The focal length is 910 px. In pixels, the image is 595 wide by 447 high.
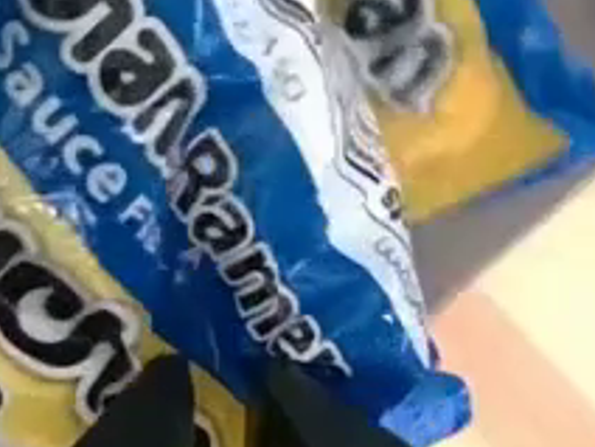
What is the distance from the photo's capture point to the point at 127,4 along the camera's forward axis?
91 millimetres

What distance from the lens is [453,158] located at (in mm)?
129

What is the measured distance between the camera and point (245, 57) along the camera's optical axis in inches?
3.73

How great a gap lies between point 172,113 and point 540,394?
208 mm

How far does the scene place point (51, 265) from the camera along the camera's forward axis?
0.332ft

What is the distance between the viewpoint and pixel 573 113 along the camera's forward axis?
13.0 cm

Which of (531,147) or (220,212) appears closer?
(220,212)

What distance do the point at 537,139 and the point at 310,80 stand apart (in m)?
0.045

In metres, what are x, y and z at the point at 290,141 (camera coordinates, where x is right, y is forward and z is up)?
(-0.001, 0.097, 0.009)

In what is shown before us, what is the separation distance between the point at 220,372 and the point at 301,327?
1.2 centimetres

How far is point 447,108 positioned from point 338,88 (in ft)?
0.082

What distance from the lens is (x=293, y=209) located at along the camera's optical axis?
9.9 cm

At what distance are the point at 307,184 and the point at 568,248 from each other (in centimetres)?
17.5

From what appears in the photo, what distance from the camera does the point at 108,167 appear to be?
0.321 feet

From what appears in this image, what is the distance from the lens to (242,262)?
10.1cm

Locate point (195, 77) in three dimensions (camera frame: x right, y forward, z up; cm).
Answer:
(-1.1, 9.4, 1.5)

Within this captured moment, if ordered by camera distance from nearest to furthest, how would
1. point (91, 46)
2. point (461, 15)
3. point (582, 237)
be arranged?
1. point (91, 46)
2. point (461, 15)
3. point (582, 237)

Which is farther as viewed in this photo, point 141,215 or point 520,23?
point 520,23

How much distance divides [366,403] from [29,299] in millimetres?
41

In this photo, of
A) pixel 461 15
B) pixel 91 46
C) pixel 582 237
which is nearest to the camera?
pixel 91 46

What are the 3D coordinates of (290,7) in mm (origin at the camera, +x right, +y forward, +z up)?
(-1, 97, 23)

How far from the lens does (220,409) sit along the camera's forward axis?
4.28 inches
